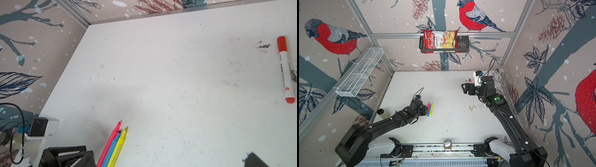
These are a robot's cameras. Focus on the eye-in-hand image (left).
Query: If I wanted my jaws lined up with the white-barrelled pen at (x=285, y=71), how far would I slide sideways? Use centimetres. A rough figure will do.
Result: right 24 cm
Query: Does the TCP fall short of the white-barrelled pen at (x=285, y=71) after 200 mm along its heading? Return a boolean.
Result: true
